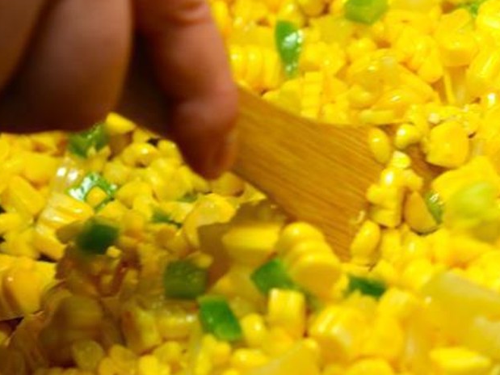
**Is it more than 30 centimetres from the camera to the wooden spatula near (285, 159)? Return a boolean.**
true

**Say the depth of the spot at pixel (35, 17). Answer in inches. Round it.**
approximately 22 inches

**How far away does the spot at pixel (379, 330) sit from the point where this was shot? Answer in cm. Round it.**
approximately 64 centimetres

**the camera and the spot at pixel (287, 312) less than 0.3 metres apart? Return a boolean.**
false

